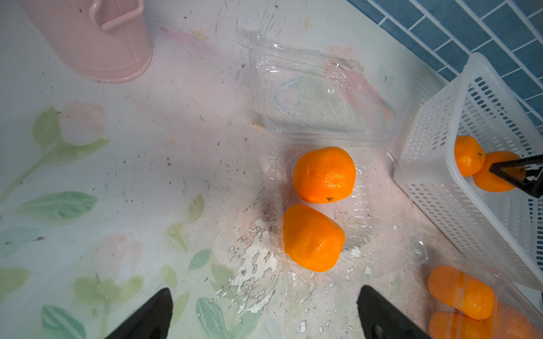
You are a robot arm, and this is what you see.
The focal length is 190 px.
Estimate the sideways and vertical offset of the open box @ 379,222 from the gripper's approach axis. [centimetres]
The gripper should go 19.1 centimetres right and 11.5 centimetres down.

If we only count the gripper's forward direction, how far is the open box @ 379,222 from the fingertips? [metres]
Looks like 0.192 metres.

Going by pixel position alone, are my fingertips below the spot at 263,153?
Yes.

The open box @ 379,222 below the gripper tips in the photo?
No.

